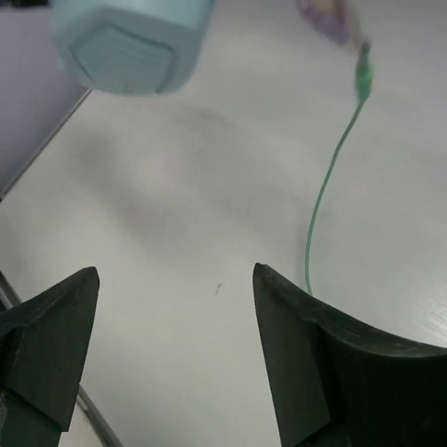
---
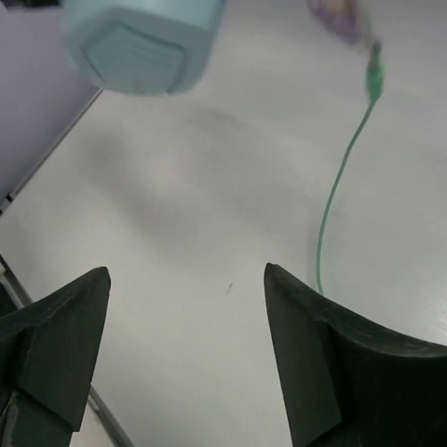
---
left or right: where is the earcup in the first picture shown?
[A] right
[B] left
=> [B]
